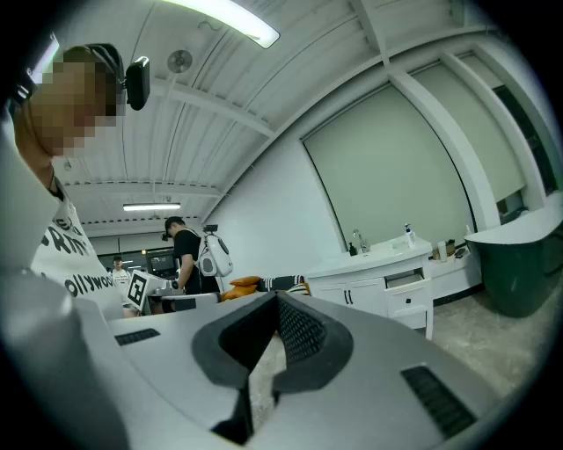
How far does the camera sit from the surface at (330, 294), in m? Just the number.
1.034
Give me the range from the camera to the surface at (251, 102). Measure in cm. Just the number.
127.3
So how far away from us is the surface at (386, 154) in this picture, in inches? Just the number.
45.3
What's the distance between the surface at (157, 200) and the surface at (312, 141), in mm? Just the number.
3308
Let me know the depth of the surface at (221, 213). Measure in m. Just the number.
3.161
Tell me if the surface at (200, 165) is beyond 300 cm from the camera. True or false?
false
